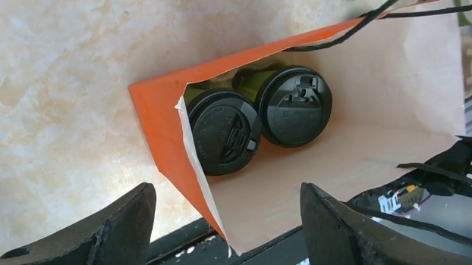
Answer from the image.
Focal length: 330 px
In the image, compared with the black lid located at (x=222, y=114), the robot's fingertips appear lower.
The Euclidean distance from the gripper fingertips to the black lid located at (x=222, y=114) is 172 mm.
